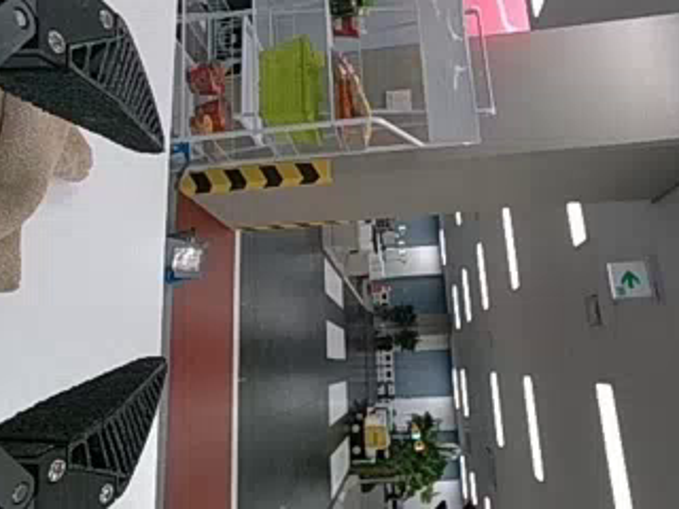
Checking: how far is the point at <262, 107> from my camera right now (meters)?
1.67 metres
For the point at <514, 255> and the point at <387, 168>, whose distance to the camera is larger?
the point at <514, 255>
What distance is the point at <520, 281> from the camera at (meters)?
6.11 metres
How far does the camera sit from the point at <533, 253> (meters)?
5.45 metres
